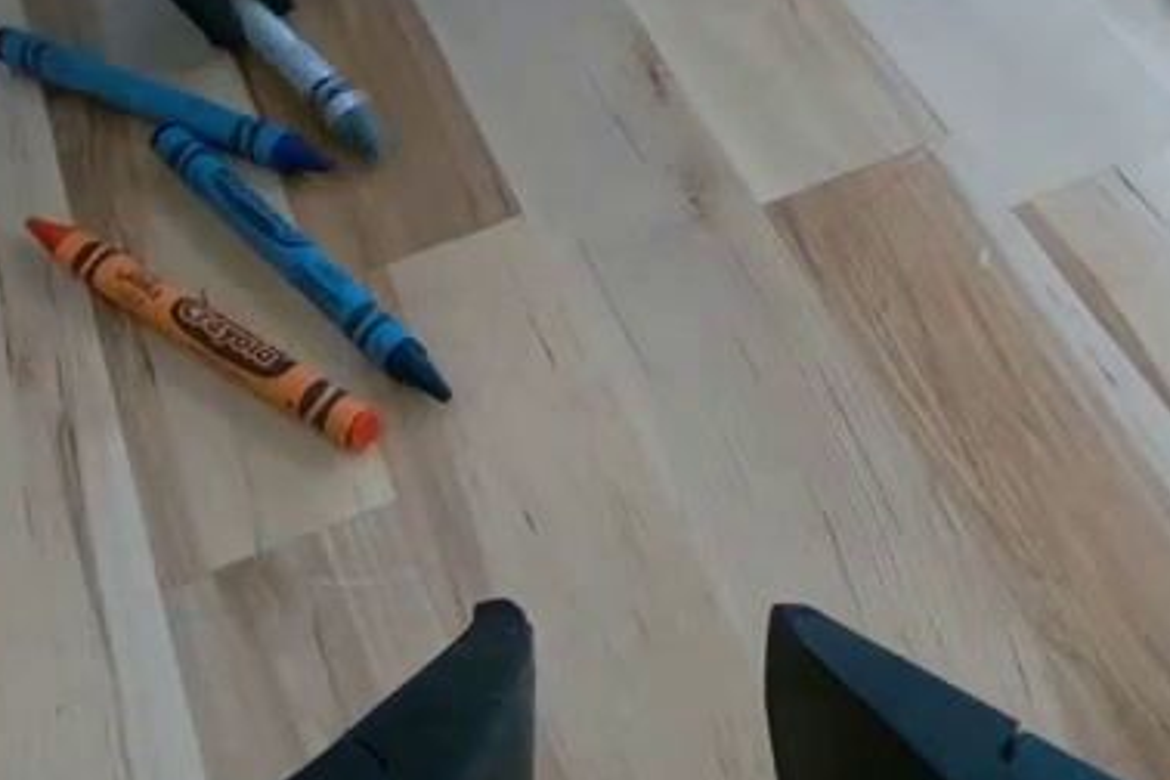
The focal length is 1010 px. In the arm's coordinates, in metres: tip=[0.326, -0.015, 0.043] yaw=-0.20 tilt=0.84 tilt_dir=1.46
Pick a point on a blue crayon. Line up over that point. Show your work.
Blue crayon: at (314, 273)
Where the gripper would land: (671, 751)
Error right in the image ≈ -0.065 m
Error up in the image ≈ 0.089 m
Image right, in the arm's axes = (cos(yaw), sin(yaw)) = (cos(-0.20), sin(-0.20)) = (0.980, -0.199)
Image up, in the arm's axes = (-sin(yaw), cos(yaw)) = (0.199, 0.980)
Move = error right × image right + error up × image up = -0.065 × (0.980, -0.199) + 0.089 × (0.199, 0.980) = (-0.046, 0.100) m
Target = tip + move = (0.326, -0.015) + (-0.046, 0.100) = (0.280, 0.085) m
Length of the move = √((-0.046)² + 0.100²) = 0.110 m
Lined up before moving (within 0.02 m)? 0.110 ≥ 0.02, so no
